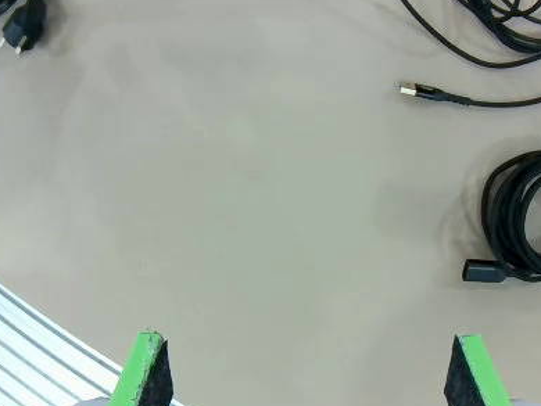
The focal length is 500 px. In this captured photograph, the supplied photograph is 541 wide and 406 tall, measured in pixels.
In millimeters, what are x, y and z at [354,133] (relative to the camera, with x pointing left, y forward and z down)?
(-64, 382, -54)

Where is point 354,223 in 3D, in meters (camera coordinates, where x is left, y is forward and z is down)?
(-0.064, 0.379, 0.016)

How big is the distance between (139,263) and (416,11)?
0.30m

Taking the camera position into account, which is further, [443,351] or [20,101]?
[20,101]

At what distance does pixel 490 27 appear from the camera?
0.37 meters

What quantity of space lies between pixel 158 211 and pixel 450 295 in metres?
0.24

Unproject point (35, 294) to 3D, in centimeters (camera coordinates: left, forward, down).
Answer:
(20.4, 39.8, 7.8)

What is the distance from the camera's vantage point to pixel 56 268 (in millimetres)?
397

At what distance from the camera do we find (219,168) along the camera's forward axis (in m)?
0.39

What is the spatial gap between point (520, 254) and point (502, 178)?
65 mm

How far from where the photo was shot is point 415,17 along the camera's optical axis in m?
0.38

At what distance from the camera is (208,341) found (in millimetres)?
385

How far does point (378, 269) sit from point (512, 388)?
15.8 centimetres

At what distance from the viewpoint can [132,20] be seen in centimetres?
39.9

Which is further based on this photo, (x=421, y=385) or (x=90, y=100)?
(x=90, y=100)

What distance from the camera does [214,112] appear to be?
1.282 feet

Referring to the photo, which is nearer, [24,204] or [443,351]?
[443,351]

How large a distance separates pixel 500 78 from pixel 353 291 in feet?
0.70

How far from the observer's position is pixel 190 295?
387 millimetres

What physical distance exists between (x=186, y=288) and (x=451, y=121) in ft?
0.81

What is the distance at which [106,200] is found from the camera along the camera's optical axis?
1.296 feet
